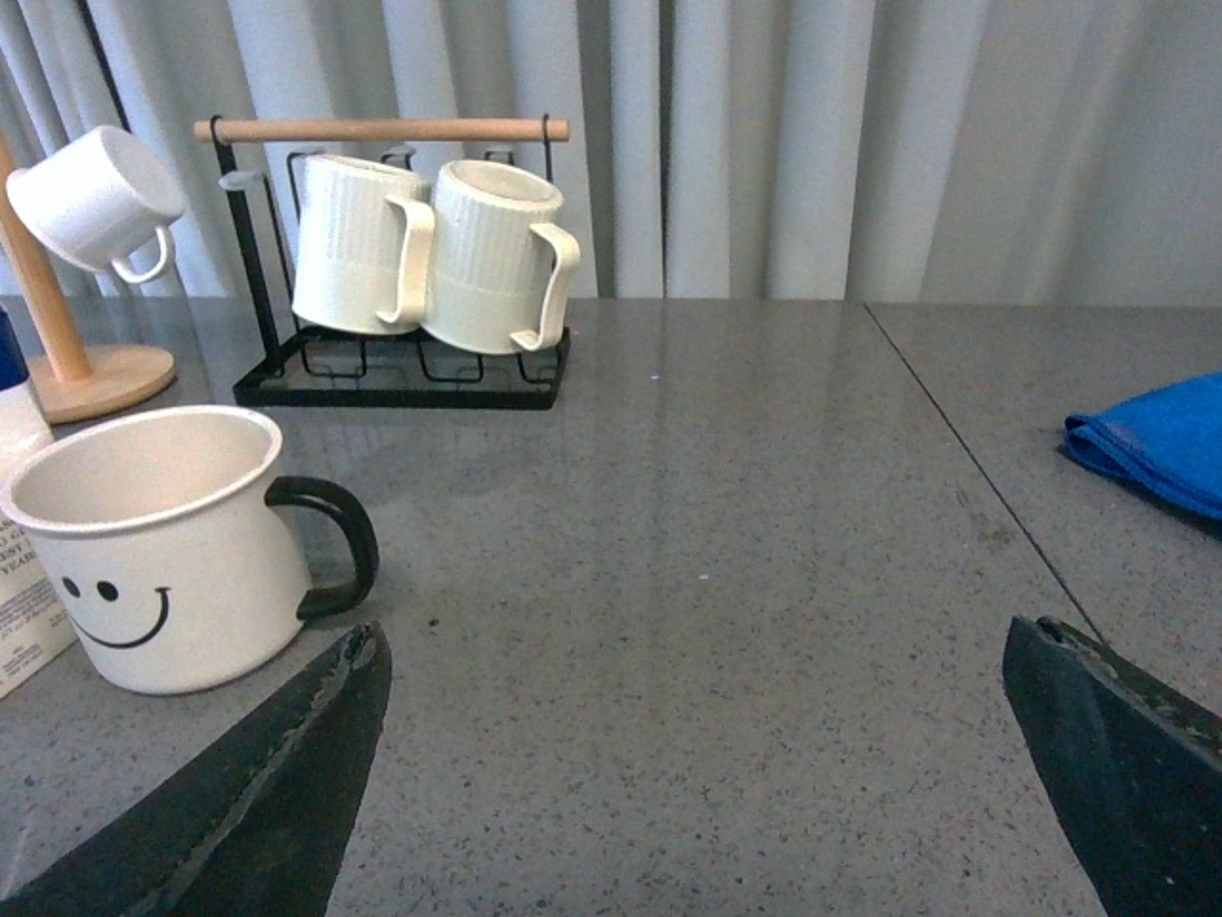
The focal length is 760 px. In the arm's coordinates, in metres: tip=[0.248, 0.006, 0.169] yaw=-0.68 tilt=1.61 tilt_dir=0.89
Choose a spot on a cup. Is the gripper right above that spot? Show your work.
Cup: pixel (159, 545)
Spot straight below the gripper: below the image
Gap right in the image ≈ -0.159 m
Gap up in the image ≈ 0.128 m
Image right, in the arm's axes = (cos(yaw), sin(yaw)) = (cos(-0.68), sin(-0.68)) = (0.778, -0.629)
Image up, in the arm's axes = (-sin(yaw), cos(yaw)) = (0.629, 0.778)
Move = gap right × image right + gap up × image up = -0.159 × (0.778, -0.629) + 0.128 × (0.629, 0.778) = (-0.043, 0.200) m
Target = tip + move = (0.248, 0.006) + (-0.043, 0.200) = (0.205, 0.206) m
Length of the move = √((-0.043)² + 0.200²) = 0.205 m
Lined up (within 0.02 m)? 0.205 ≥ 0.02, so no
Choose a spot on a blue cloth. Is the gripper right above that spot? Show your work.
Blue cloth: pixel (1156, 446)
Spot straight below the gripper: below the image
Gap right in the image ≈ 0.280 m
Gap up in the image ≈ 0.288 m
Image right, in the arm's axes = (cos(yaw), sin(yaw)) = (cos(-0.68), sin(-0.68)) = (0.778, -0.629)
Image up, in the arm's axes = (-sin(yaw), cos(yaw)) = (0.629, 0.778)
Move = gap right × image right + gap up × image up = 0.280 × (0.778, -0.629) + 0.288 × (0.629, 0.778) = (0.399, 0.048) m
Target = tip + move = (0.248, 0.006) + (0.399, 0.048) = (0.647, 0.054) m
Length of the move = √(0.399² + 0.048²) = 0.402 m
Lined up (within 0.02 m)? 0.402 ≥ 0.02, so no
